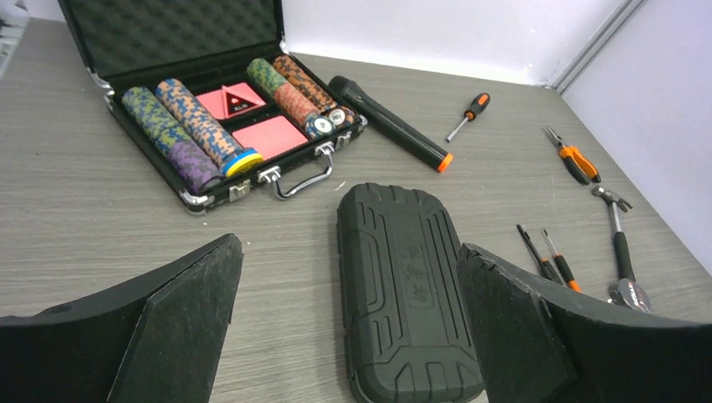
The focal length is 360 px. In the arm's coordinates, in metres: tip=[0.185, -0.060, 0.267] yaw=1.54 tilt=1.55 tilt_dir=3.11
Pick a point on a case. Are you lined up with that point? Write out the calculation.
Case: at (411, 358)
Going straight down, the gripper lands at: (272, 386)
Gap right in the image ≈ 0.118 m
Gap up in the image ≈ 0.018 m
Image right, in the arm's axes = (cos(yaw), sin(yaw)) = (cos(1.54), sin(1.54)) = (0.031, 1.000)
Image up, in the arm's axes = (-sin(yaw), cos(yaw)) = (-1.000, 0.031)
Move = gap right × image right + gap up × image up = 0.118 × (0.031, 1.000) + 0.018 × (-1.000, 0.031) = (-0.014, 0.119) m
Goal = tip + move = (0.185, -0.060) + (-0.014, 0.119) = (0.171, 0.059) m
Length of the move = √((-0.014)² + 0.119²) = 0.120 m
Lined up (within 0.02 m)? 0.120 ≥ 0.02, so no
